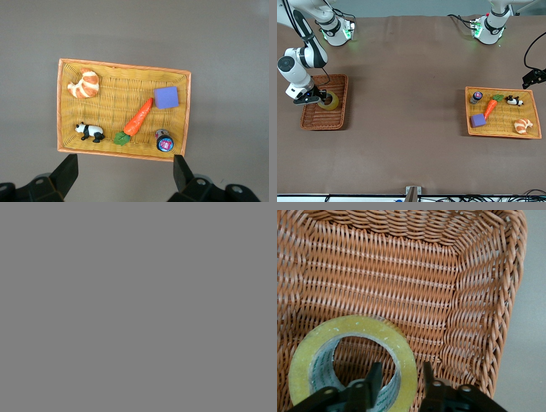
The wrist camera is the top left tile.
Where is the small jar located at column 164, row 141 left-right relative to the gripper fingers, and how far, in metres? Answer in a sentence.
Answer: The left/right gap between the gripper fingers and the small jar located at column 164, row 141 measures 0.093 metres right.
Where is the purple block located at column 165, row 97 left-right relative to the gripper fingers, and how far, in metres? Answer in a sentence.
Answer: The left/right gap between the gripper fingers and the purple block located at column 165, row 97 measures 0.097 metres right.
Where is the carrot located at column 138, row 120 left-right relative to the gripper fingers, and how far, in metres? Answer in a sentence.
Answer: The left/right gap between the gripper fingers and the carrot located at column 138, row 120 measures 0.017 metres right.
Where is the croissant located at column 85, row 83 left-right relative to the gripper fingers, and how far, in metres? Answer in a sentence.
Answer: The left/right gap between the gripper fingers and the croissant located at column 85, row 83 measures 0.144 metres left.
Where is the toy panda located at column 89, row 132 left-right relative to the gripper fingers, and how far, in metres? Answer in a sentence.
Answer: The left/right gap between the gripper fingers and the toy panda located at column 89, row 132 measures 0.139 metres left.
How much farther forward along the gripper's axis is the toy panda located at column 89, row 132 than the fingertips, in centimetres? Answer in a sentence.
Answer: To be level with the toy panda located at column 89, row 132, the gripper must still advance 35.5 centimetres.
